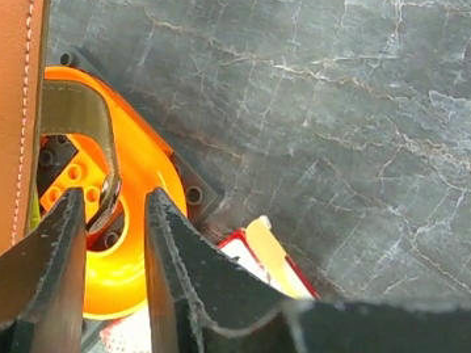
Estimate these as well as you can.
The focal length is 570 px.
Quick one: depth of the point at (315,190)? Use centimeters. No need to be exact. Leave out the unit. 27
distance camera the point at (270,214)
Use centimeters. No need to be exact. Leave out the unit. 28
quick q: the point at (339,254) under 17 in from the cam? Yes
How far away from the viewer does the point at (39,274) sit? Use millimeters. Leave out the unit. 86
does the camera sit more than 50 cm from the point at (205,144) No
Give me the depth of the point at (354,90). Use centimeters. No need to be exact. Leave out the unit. 27
